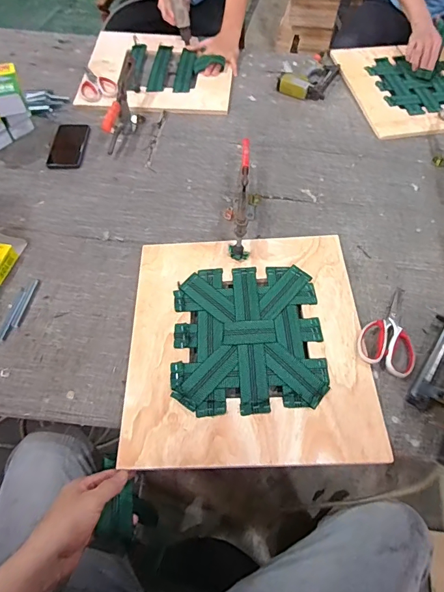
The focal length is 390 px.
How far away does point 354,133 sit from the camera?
986mm

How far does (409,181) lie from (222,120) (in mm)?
515

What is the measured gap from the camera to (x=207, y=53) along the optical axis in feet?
3.882

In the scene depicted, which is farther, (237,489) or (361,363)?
(237,489)

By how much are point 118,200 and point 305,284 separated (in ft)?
1.526

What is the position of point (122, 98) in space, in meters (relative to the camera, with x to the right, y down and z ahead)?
(-0.245, -0.496, 0.978)

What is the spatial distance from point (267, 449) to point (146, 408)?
0.646ft

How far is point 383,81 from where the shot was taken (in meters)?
1.099

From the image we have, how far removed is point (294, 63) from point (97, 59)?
1.960 ft

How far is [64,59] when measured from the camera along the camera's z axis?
1216mm

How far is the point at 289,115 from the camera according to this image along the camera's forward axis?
1032 mm

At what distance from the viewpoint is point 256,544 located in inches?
37.44

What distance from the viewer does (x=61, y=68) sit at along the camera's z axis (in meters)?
1.191

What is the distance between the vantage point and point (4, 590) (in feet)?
1.364

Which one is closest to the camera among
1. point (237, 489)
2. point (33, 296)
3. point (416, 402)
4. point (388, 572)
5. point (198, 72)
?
point (388, 572)

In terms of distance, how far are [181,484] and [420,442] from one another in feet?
2.165

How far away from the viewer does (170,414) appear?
610mm

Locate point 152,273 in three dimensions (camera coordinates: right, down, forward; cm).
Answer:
(-13.2, -4.5, 75.6)

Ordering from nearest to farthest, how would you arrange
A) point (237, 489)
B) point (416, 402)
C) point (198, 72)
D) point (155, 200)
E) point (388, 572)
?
point (388, 572)
point (416, 402)
point (155, 200)
point (237, 489)
point (198, 72)

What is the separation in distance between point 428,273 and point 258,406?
43.8 cm

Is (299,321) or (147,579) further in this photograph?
(147,579)

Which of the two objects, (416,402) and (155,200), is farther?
(155,200)

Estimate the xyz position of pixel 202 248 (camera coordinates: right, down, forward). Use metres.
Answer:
(-0.036, -0.097, 0.788)
